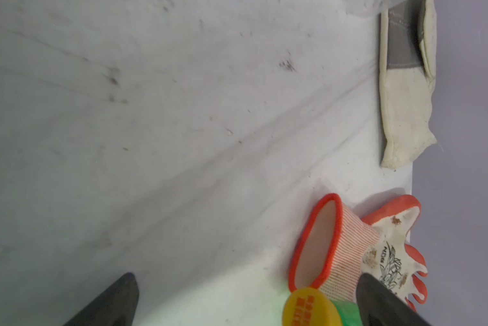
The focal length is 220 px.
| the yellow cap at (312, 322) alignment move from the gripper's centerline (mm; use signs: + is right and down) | 34, 35 |
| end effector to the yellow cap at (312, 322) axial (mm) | 6 |
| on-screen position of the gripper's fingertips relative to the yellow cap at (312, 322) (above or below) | above |
